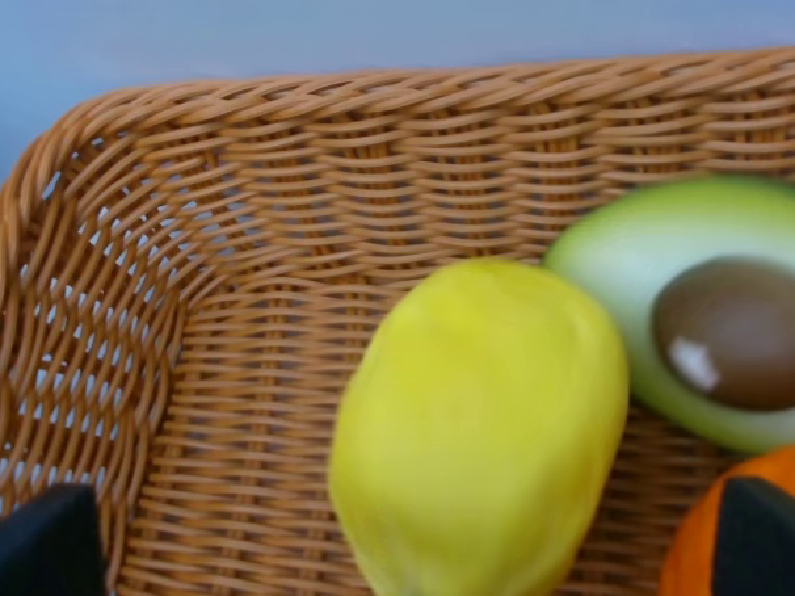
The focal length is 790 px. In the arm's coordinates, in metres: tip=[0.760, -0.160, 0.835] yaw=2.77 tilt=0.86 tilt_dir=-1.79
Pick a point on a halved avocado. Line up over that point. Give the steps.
Halved avocado: at (702, 315)
Going straight down, the gripper lands at: (439, 559)
Gap right in the image ≈ 0.057 m
Gap up in the image ≈ 0.050 m
Image right, in the arm's axes = (cos(yaw), sin(yaw)) = (cos(2.77), sin(2.77)) = (-0.932, 0.363)
Image up, in the arm's axes = (-sin(yaw), cos(yaw)) = (-0.363, -0.932)
Move = gap right × image right + gap up × image up = 0.057 × (-0.932, 0.363) + 0.050 × (-0.363, -0.932) = (-0.071, -0.026) m
New position = tip + move = (0.760, -0.160) + (-0.071, -0.026) = (0.689, -0.186) m
Distance to move = √((-0.071)² + (-0.026)²) = 0.076 m
Already lined up (within 0.02 m)? 0.076 ≥ 0.02, so no
